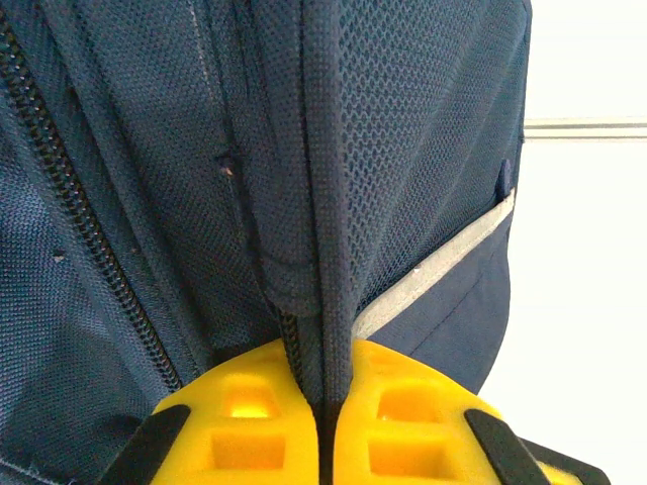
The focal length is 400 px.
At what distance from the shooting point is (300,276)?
0.209 feet

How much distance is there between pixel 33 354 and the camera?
0.095 meters

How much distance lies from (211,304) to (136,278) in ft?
0.053

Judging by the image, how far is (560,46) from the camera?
55.8 centimetres

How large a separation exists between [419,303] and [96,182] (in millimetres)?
95

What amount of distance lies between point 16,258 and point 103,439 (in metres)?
0.059

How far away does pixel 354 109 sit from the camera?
0.063m

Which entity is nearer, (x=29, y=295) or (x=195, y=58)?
(x=195, y=58)

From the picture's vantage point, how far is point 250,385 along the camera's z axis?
0.236 ft

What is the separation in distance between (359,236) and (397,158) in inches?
0.71

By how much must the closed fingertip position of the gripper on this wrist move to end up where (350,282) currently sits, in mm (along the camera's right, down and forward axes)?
(4, -23, -28)

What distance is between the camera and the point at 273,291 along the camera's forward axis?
2.61 inches

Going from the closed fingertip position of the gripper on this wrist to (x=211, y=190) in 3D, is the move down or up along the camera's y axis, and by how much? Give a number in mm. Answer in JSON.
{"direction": "up", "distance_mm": 39}

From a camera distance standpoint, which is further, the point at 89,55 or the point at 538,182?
the point at 538,182

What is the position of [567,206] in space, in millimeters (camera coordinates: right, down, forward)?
(438, -61, 700)

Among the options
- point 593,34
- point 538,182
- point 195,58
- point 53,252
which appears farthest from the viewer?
point 538,182

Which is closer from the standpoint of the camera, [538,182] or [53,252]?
[53,252]

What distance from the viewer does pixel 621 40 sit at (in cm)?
52.0

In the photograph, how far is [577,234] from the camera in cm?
67.9

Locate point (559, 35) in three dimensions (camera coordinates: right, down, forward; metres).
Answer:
(0.328, -0.283, 0.541)

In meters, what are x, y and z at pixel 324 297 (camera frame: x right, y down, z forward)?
(0.000, 0.009, 0.065)

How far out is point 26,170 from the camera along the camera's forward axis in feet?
0.228

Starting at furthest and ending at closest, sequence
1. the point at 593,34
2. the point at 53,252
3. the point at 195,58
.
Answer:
1. the point at 593,34
2. the point at 53,252
3. the point at 195,58

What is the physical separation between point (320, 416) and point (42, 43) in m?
0.079

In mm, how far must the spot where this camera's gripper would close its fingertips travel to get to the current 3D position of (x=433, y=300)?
57

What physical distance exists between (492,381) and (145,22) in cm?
75.2

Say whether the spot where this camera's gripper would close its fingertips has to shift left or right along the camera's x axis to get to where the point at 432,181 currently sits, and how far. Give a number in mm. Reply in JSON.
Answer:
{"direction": "right", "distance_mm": 30}
